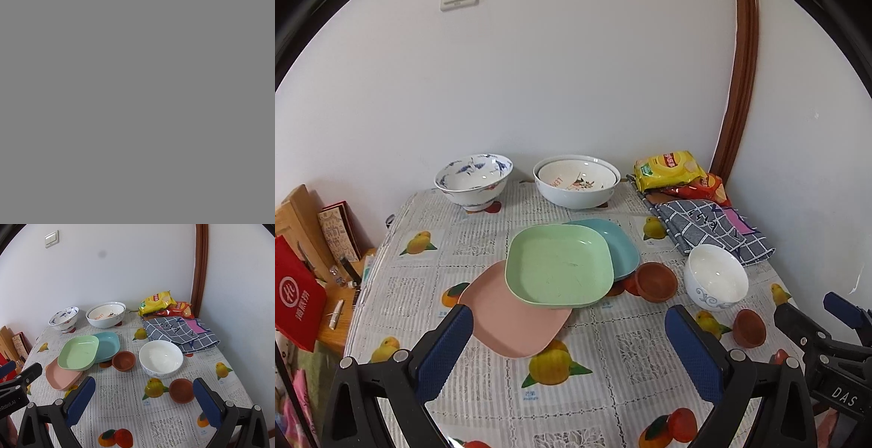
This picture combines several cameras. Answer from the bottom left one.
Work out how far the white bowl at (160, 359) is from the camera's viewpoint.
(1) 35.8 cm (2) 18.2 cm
(1) 35.8 cm

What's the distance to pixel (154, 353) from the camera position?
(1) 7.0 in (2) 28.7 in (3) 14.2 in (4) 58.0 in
(3) 14.2 in

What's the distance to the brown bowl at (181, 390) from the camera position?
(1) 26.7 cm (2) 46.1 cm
(1) 26.7 cm

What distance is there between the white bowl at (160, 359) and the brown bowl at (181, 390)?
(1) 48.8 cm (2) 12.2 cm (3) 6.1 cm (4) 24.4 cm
(2) 12.2 cm

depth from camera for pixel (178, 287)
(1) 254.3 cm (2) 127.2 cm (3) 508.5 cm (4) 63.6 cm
(4) 63.6 cm

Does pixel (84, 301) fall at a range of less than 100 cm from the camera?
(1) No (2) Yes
(2) Yes

